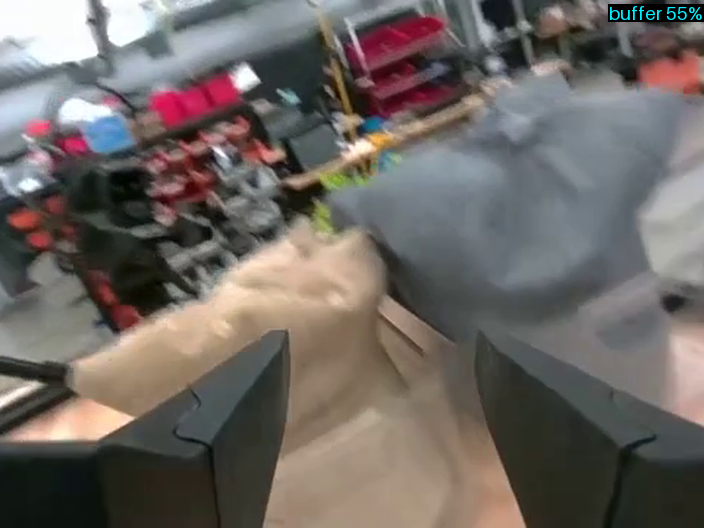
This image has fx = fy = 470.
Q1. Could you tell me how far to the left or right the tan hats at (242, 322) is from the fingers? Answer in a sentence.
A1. Seen from the wrist camera, the tan hats at (242, 322) are offset from the fingertips by 5.9 cm to the left.

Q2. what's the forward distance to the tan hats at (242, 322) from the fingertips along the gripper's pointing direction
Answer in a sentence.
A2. The approach-axis offset between the TCP and the tan hats at (242, 322) is 12.6 cm.

